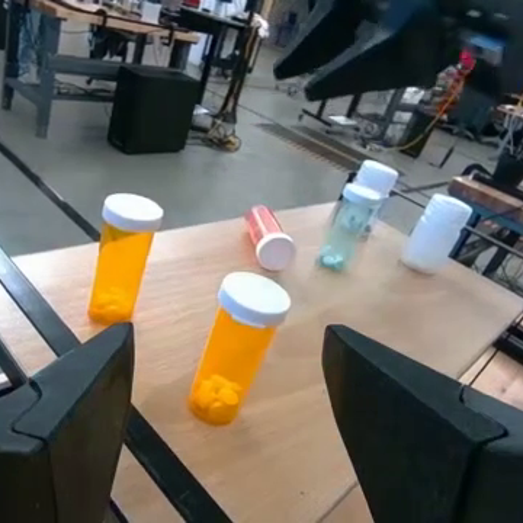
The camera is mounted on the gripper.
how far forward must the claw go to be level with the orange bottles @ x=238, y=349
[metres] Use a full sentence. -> For the fingertips to be even with the orange bottles @ x=238, y=349, the arm must advance 0.060 m.
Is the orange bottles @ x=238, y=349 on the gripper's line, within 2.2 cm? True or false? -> False
